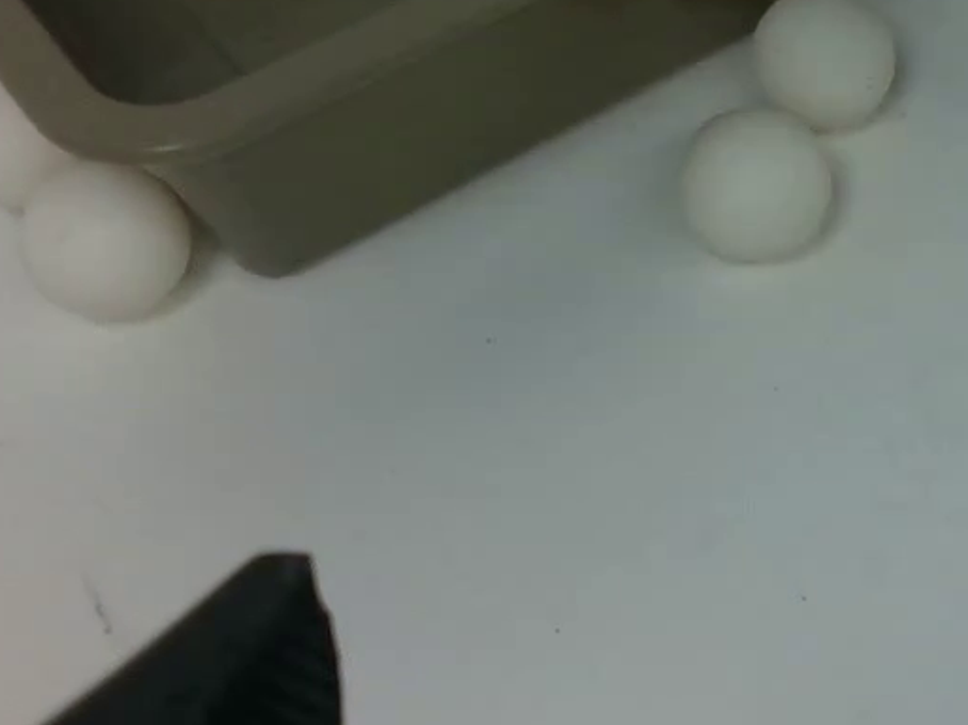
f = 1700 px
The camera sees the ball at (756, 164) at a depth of 42.4 cm.
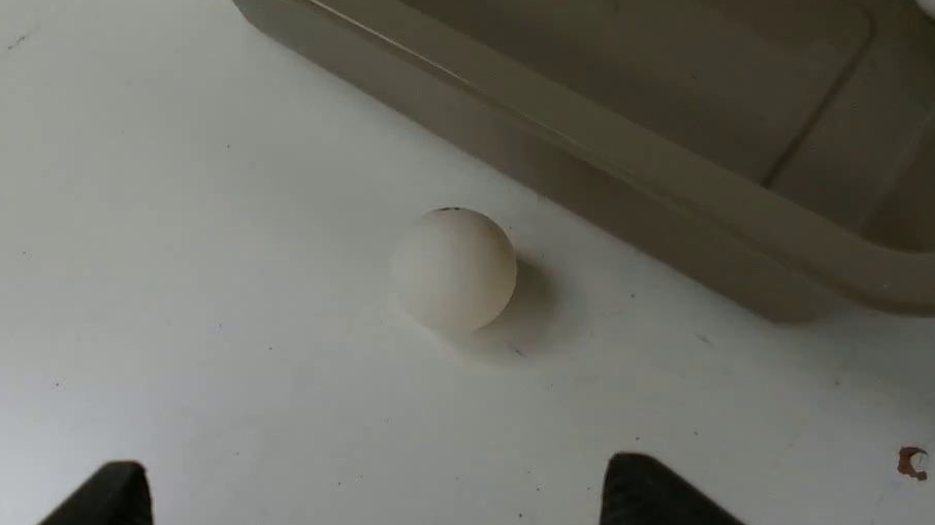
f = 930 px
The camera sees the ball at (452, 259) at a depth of 28.2 cm.
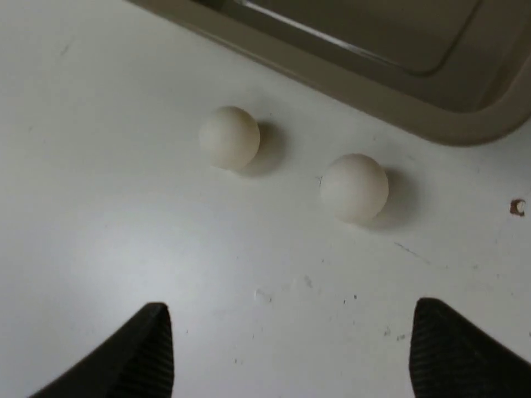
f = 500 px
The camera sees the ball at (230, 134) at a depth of 31.0 cm.
